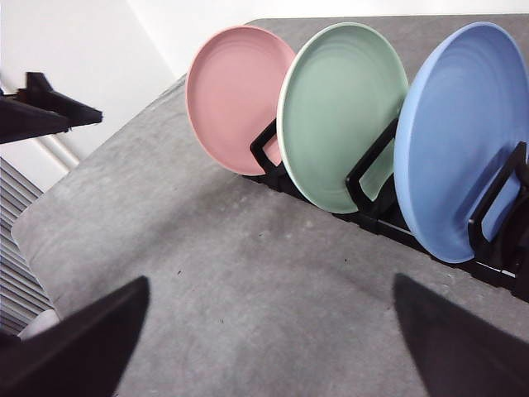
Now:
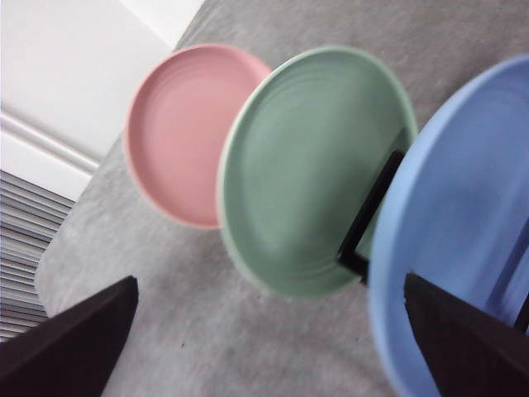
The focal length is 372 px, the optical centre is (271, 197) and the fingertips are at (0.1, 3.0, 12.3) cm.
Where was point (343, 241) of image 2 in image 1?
[353, 168]
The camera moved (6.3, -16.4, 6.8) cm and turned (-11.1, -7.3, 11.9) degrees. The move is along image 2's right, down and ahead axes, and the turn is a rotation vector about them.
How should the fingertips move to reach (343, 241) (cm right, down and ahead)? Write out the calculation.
In image 1: (353, 168)
Lens distortion: small
With the camera's turn undone = (353, 168) rotated by (11.1, 7.3, -11.9) degrees = (392, 68)
Disparity in y = 68 - 241 = -173 px
Pixels from centre = 68 - 197 = -129 px
Depth = (focal length × move down - pixels from centre × move ahead) / disparity = (372 × (-16.4) - (-129) × 6.8) / (-173) = (-6100.8 - (-877.2)) / (-173) = -5223.6 / (-173) = 30.2 cm
Right of the camera = (x - centre x) × depth / focal length = (343 - 271) × 30.2 / 372 = 5.8 cm
Down from the camera = (y - centre y) × depth / focal length = (241 - 197) × 30.2 / 372 = 3.6 cm
From the fingertips = (right, down, depth) - fingertips = (5.8, 3.6, 30.2) - (0.1, 3.0, 12.3) = (5.7, 0.6, 17.9) cm
If I closed now, would that point be between the fingertips? no
